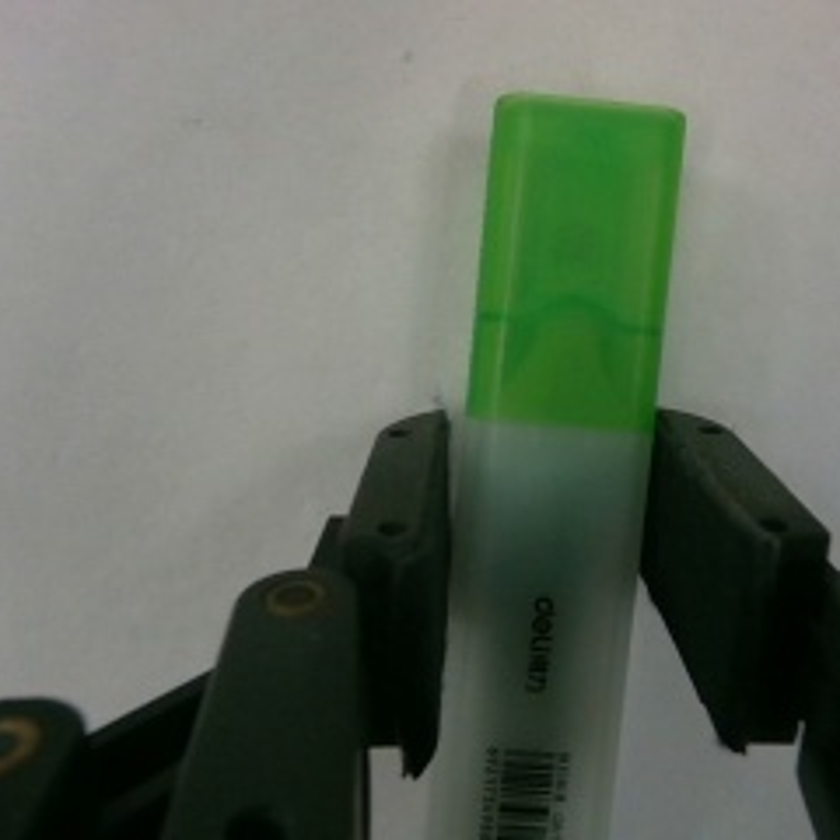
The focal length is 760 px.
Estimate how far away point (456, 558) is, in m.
0.087
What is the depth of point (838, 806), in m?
0.063
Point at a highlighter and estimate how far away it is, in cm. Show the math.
Location: (561, 435)
Opposite edges: (456, 463), (644, 484)
Span in the image = sqrt((644 - 456)^2 + (484 - 463)^2) = 189 px
Actual span ≈ 2.1 cm
Distance = focal length * actual span / span in the image = 760 * 2.1 / 189 = 8.4 cm
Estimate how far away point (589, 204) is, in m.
0.081
